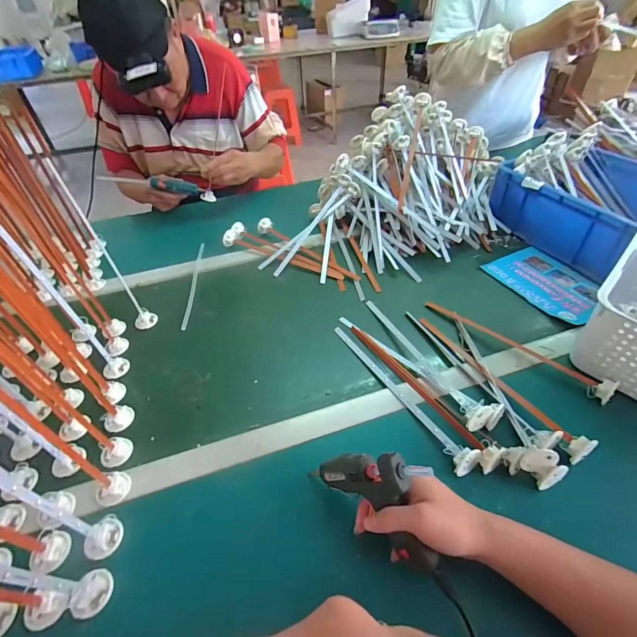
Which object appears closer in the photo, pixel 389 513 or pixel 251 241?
pixel 389 513

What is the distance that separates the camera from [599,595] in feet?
0.970

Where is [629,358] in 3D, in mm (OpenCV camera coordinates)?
(396, 51, 442)

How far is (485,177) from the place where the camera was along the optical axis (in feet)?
2.904

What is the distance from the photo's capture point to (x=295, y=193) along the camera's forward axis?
1039 millimetres

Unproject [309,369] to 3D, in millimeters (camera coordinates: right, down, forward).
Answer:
(-14, 81, 547)

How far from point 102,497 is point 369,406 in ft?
1.148

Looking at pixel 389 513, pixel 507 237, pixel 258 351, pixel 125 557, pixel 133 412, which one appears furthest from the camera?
pixel 507 237

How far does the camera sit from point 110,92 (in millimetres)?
933

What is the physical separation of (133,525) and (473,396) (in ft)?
1.497

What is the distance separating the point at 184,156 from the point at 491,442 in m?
1.074

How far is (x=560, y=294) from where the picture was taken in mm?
649

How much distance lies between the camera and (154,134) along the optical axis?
998 millimetres

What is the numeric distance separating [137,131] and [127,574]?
1.069 m

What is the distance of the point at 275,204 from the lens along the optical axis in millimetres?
1046

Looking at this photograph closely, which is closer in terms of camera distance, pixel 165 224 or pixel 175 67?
pixel 175 67

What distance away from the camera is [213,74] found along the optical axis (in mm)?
951

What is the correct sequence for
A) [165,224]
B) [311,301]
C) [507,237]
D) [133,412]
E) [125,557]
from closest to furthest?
[125,557], [133,412], [311,301], [507,237], [165,224]

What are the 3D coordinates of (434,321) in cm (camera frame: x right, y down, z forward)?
(20.6, 0.6, 61.5)

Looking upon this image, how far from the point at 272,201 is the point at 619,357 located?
35.13 inches

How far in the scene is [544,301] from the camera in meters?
0.632

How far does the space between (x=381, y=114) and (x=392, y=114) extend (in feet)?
0.091

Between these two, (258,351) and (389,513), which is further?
(258,351)
